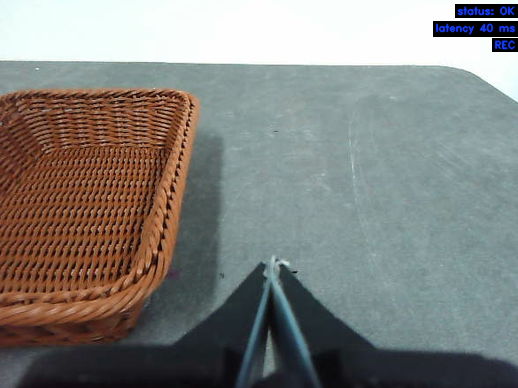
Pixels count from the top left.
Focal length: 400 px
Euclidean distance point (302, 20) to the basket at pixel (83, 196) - 50.2 cm
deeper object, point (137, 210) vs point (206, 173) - point (206, 173)
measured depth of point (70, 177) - 38.3 cm
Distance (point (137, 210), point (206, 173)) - 9.6 cm
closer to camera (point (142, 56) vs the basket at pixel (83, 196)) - the basket at pixel (83, 196)
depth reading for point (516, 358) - 23.8 cm
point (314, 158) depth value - 44.3 cm
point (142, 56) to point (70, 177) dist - 40.4 cm
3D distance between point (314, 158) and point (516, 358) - 26.6 cm
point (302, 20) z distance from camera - 68.7 cm
